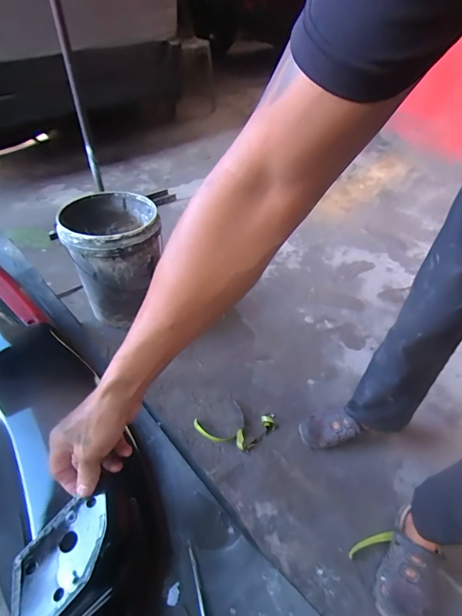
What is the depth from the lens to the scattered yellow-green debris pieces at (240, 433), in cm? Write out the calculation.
Edge pixels: (196, 430), (277, 425)
True size across the view ≈ 23.3 cm
Apparent size = √((277 − 196)² + (430 − 425)²) = 81 px
Focal length ≈ 350 px
Depth = focal length × true size / apparent size = 350 × 23.3 / 81 = 100.7 cm
